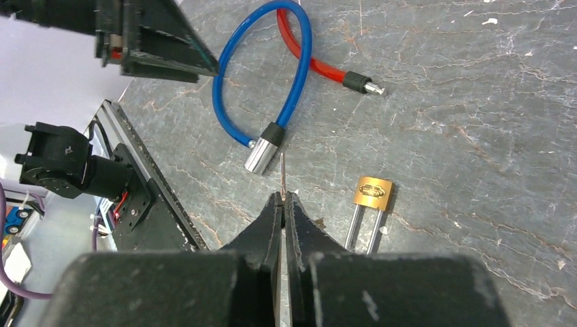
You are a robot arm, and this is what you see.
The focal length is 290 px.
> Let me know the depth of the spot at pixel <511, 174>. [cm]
21.0
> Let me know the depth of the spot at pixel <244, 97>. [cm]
40.7
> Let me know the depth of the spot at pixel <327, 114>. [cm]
31.9
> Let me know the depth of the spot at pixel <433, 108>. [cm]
25.6
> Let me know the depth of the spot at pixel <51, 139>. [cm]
39.5
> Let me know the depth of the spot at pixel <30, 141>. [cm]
38.0
